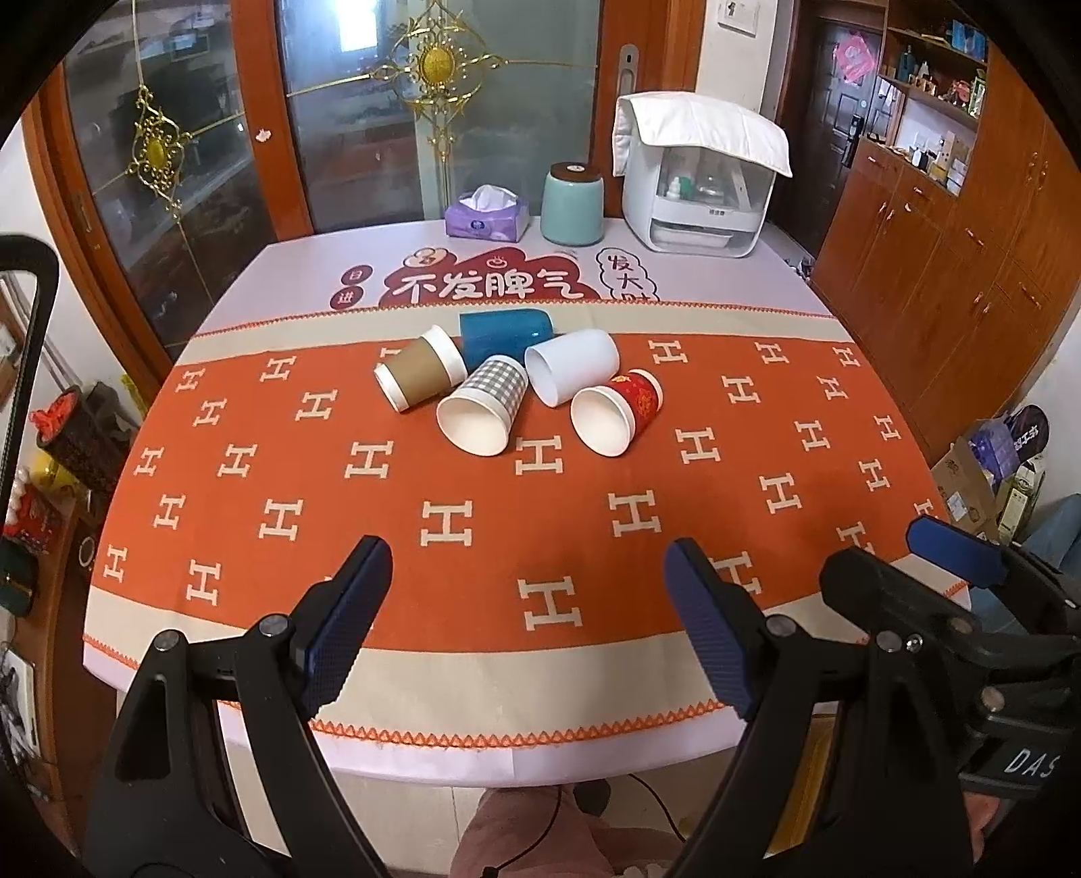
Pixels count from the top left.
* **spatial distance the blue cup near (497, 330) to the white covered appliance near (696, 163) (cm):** 49.8
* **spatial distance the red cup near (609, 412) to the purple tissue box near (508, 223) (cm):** 46.0
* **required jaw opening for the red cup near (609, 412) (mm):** 59
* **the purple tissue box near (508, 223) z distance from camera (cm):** 67.7
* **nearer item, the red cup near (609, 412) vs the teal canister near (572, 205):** red cup
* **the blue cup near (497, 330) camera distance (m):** 0.454
